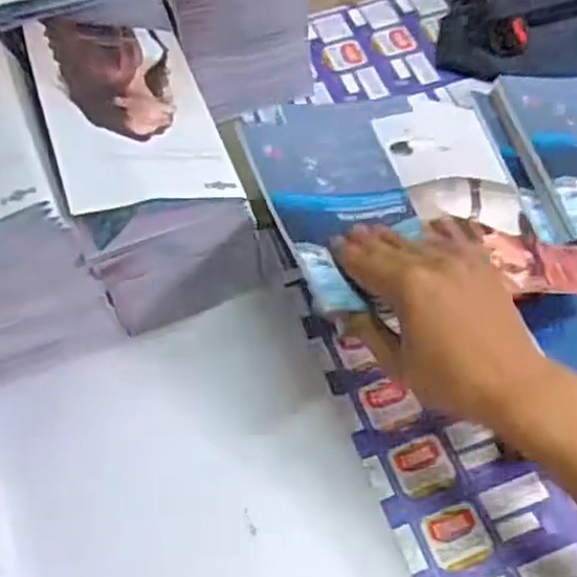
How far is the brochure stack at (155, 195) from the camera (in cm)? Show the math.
Edge pixels: (67, 16), (186, 318)
True span ≈ 22.5 cm
Apparent span = √((186 - 67)² + (318 - 16)²) = 325 px
Focal length ≈ 740 px
Depth = focal length · true span / apparent span = 740 · 22.5 / 325 = 51.2 cm
